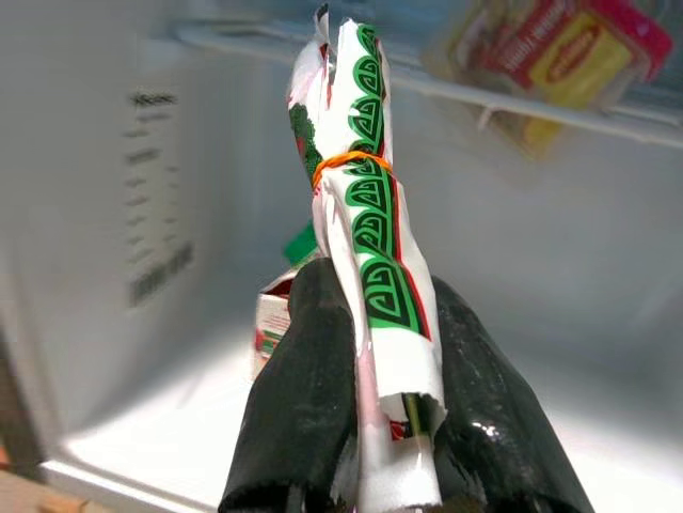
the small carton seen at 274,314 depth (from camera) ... 209mm.
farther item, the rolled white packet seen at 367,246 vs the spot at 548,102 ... The spot at 548,102.
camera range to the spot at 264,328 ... 217mm.
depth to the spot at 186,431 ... 222mm.
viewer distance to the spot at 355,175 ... 91mm.
